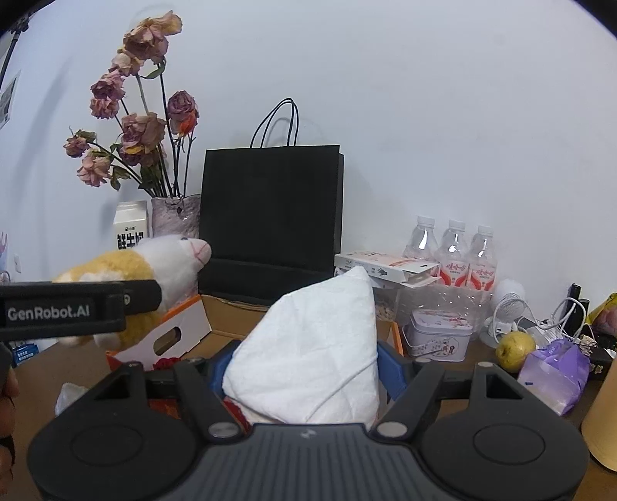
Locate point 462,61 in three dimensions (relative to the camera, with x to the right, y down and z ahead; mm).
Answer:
(316, -447, 400)

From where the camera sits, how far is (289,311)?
133 mm

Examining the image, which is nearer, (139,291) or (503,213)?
(139,291)

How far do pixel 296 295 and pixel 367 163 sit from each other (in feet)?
1.48

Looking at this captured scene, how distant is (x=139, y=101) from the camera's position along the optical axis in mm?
561

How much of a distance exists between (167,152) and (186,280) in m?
0.49

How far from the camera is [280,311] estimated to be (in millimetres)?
132

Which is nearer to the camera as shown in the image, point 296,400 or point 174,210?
point 296,400

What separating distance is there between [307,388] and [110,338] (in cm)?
11.3

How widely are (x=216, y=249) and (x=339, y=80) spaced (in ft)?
1.36

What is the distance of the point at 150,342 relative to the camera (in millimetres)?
341

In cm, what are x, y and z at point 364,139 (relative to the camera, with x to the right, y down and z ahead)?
(10.5, -26.6, 49.9)

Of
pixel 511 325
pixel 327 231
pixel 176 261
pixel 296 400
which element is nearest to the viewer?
pixel 296 400

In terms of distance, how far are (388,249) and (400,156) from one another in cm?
18.6

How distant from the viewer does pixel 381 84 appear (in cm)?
45.8

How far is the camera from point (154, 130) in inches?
15.01

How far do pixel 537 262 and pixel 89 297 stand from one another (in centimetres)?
69.8

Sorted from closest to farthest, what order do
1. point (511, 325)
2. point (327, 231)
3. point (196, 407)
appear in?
point (196, 407) < point (327, 231) < point (511, 325)

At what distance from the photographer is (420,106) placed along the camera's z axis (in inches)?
17.91

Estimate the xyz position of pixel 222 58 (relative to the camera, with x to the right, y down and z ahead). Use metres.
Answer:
(-0.202, -0.512, 0.499)

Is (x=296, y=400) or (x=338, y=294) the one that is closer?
(x=296, y=400)

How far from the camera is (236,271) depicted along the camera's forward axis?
0.50 m

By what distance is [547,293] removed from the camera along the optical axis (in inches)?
19.01
